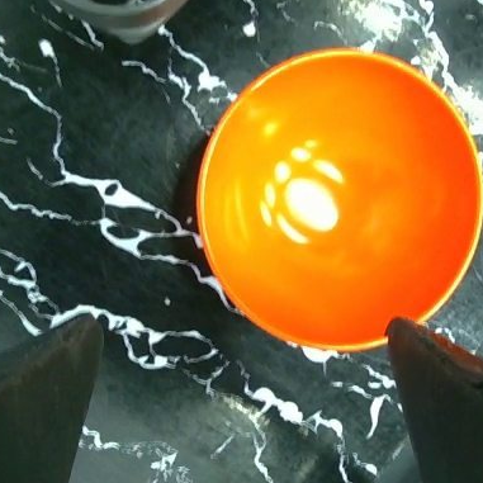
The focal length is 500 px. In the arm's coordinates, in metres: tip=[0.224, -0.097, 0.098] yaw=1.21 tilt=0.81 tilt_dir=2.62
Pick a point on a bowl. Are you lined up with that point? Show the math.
Bowl: pixel (340, 197)
Spot straight below the gripper: (232, 310)
Gap right in the image ≈ 0.052 m
Gap up in the image ≈ 0.044 m
Image right, in the arm's axes = (cos(yaw), sin(yaw)) = (cos(1.21), sin(1.21)) = (0.353, 0.936)
Image up, in the arm's axes = (-sin(yaw), cos(yaw)) = (-0.936, 0.353)
Move = gap right * image right + gap up * image up = 0.052 * (0.353, 0.936) + 0.044 * (-0.936, 0.353) = (-0.023, 0.064) m
Target = tip + move = (0.224, -0.097) + (-0.023, 0.064) = (0.201, -0.033) m
Length of the move = sqrt((-0.023)^2 + 0.064^2) = 0.068 m
Lined up (within 0.02 m)? 0.068 >= 0.02, so no
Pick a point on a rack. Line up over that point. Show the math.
Rack: pixel (132, 1)
Spot straight below the gripper: (232, 310)
Gap right in the image ≈ -0.038 m
Gap up in the image ≈ 0.129 m
Image right, in the arm's axes = (cos(yaw), sin(yaw)) = (cos(1.21), sin(1.21)) = (0.353, 0.936)
Image up, in the arm's axes = (-sin(yaw), cos(yaw)) = (-0.936, 0.353)
Move = gap right * image right + gap up * image up = -0.038 * (0.353, 0.936) + 0.129 * (-0.936, 0.353) = (-0.134, 0.010) m
Target = tip + move = (0.224, -0.097) + (-0.134, 0.010) = (0.090, -0.087) m
Length of the move = sqrt((-0.134)^2 + 0.010^2) = 0.134 m
Lined up to begin with (within 0.02 m)? 0.134 >= 0.02, so no
